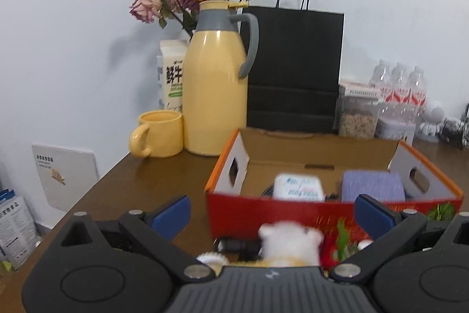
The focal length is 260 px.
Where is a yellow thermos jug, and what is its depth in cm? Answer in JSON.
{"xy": [216, 65], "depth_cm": 46.6}
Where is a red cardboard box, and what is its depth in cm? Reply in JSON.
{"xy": [250, 161], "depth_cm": 49.1}
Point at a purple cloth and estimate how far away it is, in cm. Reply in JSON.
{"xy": [384, 186], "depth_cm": 36.3}
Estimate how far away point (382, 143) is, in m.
0.478
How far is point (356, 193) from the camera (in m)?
0.361
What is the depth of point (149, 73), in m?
0.716
